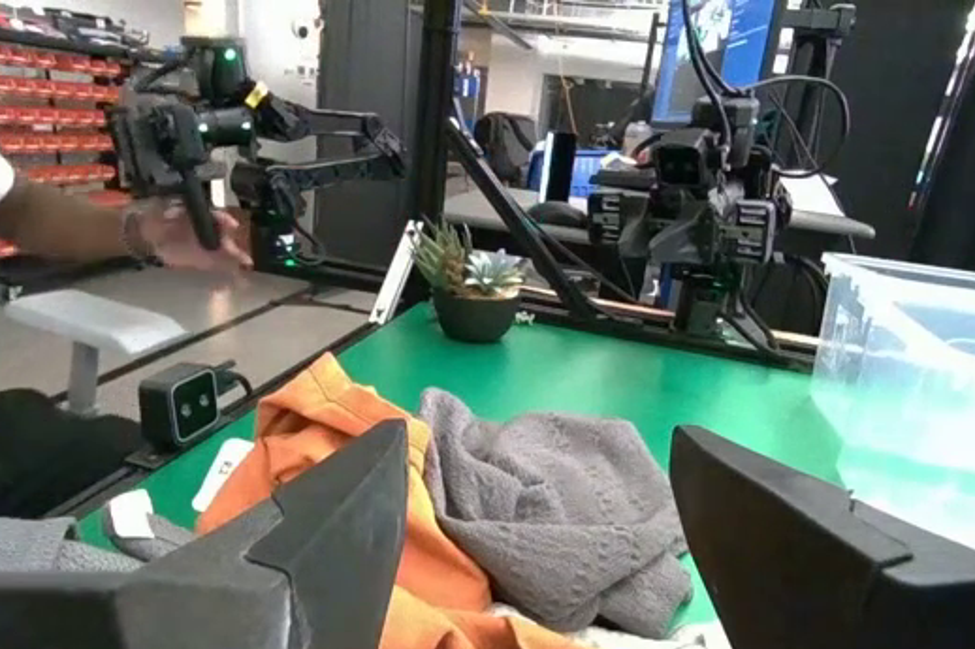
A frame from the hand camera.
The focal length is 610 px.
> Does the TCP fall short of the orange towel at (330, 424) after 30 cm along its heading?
no
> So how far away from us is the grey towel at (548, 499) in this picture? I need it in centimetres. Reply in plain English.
I'd estimate 31.5 cm.
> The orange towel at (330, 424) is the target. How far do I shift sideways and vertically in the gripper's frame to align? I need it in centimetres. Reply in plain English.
Move 9.2 cm left and 9.4 cm down.
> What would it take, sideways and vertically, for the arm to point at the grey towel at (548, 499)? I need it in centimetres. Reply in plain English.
Go 2.0 cm right and 13.1 cm down.
